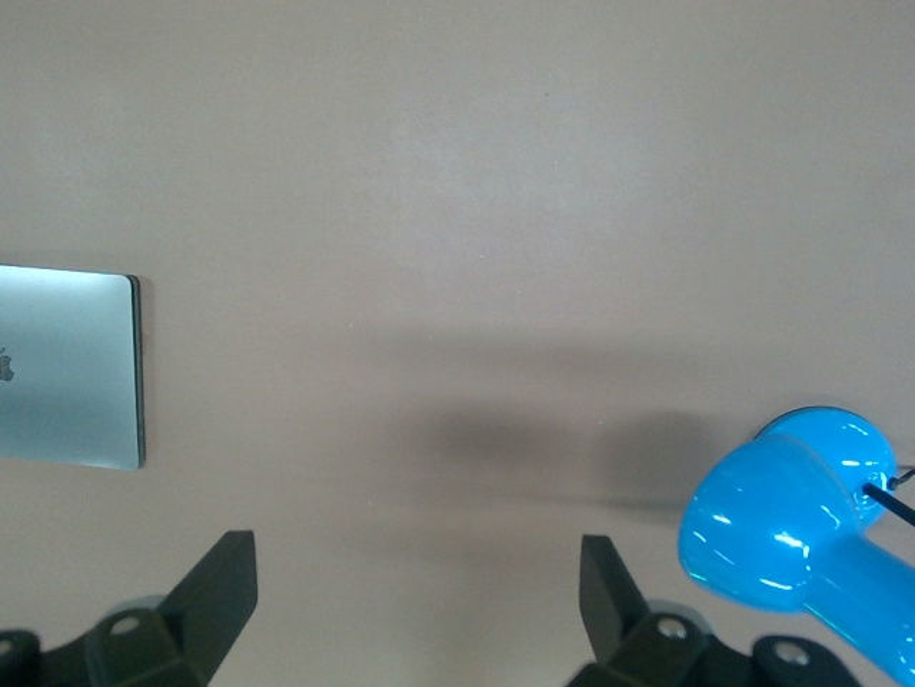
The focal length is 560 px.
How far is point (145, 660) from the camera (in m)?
0.094
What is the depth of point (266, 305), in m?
0.560
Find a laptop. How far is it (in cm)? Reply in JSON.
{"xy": [72, 365], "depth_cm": 58.2}
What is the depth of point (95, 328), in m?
0.571
